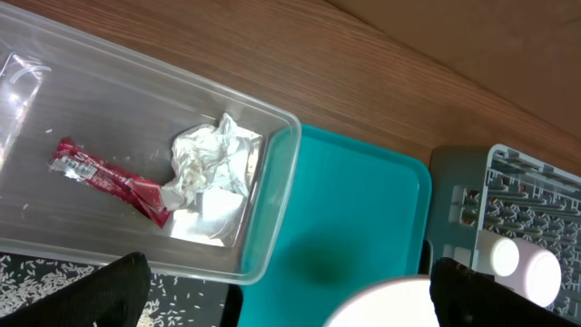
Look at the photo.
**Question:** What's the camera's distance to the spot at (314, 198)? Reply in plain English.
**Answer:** The spot at (314, 198) is at a depth of 44.1 centimetres.

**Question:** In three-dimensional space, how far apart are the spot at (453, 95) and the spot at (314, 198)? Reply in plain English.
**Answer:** The real-world distance between the spot at (453, 95) and the spot at (314, 198) is approximately 34.8 centimetres.

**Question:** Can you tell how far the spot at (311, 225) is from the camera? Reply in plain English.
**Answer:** The camera sees the spot at (311, 225) at a depth of 43.9 centimetres.

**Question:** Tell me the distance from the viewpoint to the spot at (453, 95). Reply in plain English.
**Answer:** The spot at (453, 95) is at a depth of 55.8 centimetres.

